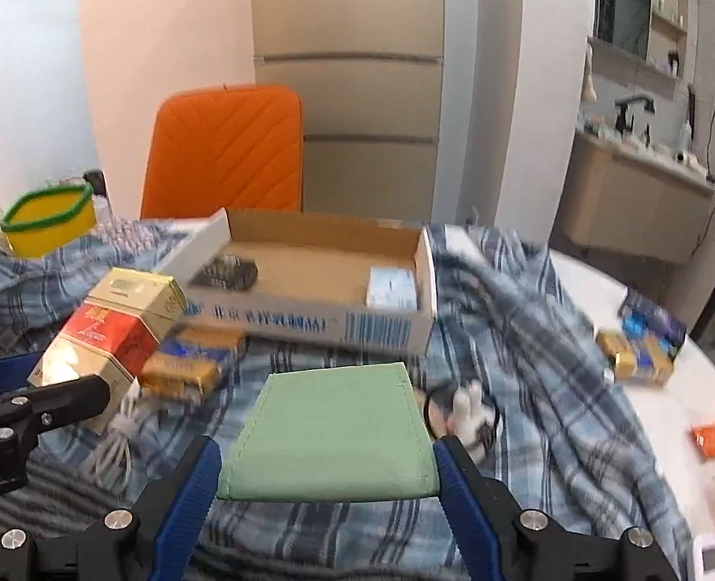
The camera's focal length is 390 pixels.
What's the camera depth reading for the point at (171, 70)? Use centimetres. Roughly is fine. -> 133 centimeters
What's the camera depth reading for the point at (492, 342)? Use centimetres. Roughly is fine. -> 33 centimeters
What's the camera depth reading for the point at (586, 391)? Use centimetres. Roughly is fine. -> 26 centimeters
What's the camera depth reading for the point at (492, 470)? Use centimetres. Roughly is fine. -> 23 centimeters
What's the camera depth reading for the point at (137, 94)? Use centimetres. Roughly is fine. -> 137 centimeters
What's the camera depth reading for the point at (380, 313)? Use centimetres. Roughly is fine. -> 29 centimeters
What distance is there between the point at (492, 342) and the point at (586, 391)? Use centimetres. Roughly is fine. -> 10 centimeters
